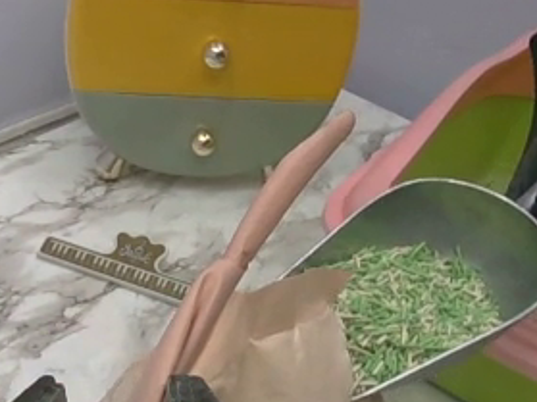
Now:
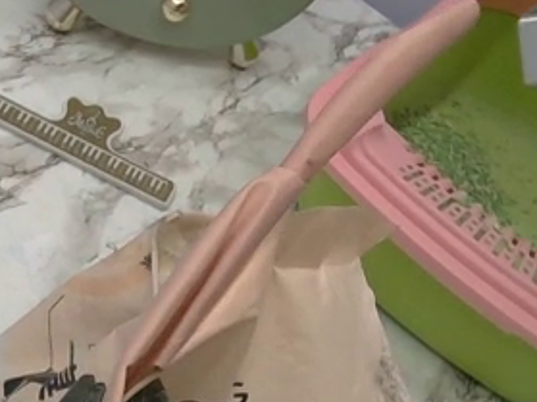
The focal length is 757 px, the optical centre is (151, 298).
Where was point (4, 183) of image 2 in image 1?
[68, 312]
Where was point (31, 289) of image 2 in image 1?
[96, 399]
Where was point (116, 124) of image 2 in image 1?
[161, 249]
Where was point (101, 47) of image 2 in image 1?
[146, 187]
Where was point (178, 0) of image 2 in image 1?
[203, 138]
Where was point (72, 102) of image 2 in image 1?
[121, 237]
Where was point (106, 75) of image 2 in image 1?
[152, 210]
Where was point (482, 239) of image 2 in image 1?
hidden
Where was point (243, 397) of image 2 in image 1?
moved
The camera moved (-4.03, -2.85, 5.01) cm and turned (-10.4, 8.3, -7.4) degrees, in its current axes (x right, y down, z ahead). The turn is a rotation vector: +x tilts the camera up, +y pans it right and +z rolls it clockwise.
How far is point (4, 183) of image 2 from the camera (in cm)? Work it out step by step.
In image 1: (68, 312)
Lens distortion: small
Corrected for the turn = (68, 312) rotated by (10.4, -8.3, 7.4) degrees = (-40, 153)
Parallax in x = -40 - 4 = -44 px
Pixels from centre = -40 - 151 = -191 px
Depth = (focal length × move right - pixels from centre × move ahead) / parallax = (757 × (-4.03) - (-191) × 5.01) / (-44) = (-3050.71 - (-956.91)) / (-44) = -2093.8 / (-44) = 47.6 cm
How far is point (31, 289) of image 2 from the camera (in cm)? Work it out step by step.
In image 1: (96, 399)
Lens distortion: small
Corrected for the turn = (96, 399) rotated by (10.4, -8.3, 7.4) degrees = (-19, 247)
Parallax in x = -19 - 31 = -50 px
Pixels from centre = -19 - 151 = -170 px
Depth = (focal length × move right - pixels from centre × move ahead) / parallax = (757 × (-4.03) - (-170) × 5.01) / (-50) = (-3050.71 - (-851.7)) / (-50) = -2199.01 / (-50) = 44.0 cm
